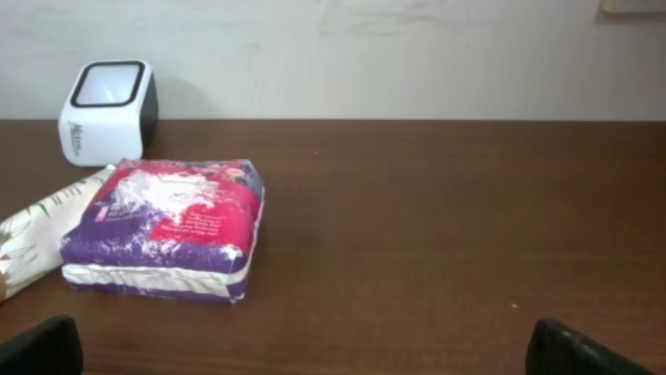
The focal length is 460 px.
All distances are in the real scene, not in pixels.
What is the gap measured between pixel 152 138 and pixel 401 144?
0.31 metres

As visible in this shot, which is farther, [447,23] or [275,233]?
[447,23]

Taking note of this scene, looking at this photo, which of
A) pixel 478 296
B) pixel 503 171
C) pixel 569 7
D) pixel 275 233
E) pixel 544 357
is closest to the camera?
pixel 544 357

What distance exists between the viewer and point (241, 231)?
0.33 m

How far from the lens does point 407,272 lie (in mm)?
370

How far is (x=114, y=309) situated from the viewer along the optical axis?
1.068 feet

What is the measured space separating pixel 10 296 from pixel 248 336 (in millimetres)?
188

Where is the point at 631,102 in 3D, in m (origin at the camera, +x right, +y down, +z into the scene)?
(0.394, -0.113, 0.625)

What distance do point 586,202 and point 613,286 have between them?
0.411ft

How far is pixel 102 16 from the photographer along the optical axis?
0.55 meters

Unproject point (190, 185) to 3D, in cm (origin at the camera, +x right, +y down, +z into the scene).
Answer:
(-11.3, -0.2, 35.6)

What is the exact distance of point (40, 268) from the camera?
0.34 m

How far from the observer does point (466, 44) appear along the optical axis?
0.58 meters

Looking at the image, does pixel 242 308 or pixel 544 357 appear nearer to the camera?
pixel 544 357

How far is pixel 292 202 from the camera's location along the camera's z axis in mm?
453

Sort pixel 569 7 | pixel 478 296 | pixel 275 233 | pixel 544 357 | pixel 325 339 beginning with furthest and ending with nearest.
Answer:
pixel 569 7
pixel 275 233
pixel 478 296
pixel 325 339
pixel 544 357

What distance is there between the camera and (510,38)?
0.58 m

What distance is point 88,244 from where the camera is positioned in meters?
0.31

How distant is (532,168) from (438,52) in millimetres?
185

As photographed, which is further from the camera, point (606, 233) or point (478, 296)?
point (606, 233)

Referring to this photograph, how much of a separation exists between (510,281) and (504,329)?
2.01 inches

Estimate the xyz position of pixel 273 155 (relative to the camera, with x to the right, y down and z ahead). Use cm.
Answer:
(-7.0, -3.7, 53.6)

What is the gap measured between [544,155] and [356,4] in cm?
28.5
